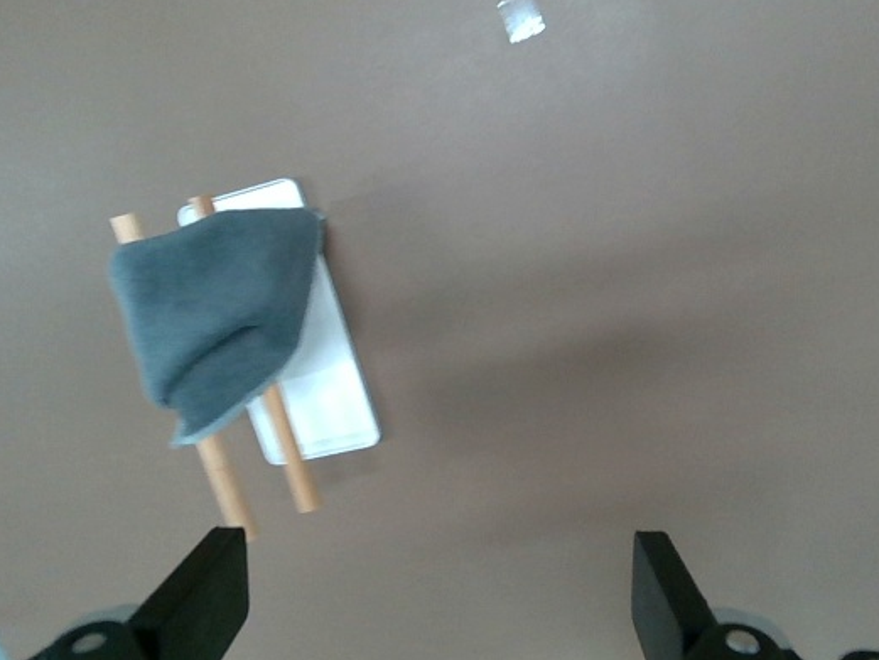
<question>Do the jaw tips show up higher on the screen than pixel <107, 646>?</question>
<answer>yes</answer>
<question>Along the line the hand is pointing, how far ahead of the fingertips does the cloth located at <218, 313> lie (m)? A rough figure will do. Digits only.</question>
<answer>0.26</answer>
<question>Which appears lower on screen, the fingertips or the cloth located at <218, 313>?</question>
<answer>the fingertips</answer>
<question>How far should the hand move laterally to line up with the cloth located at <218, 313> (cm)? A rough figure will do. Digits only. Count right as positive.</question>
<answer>-16</answer>
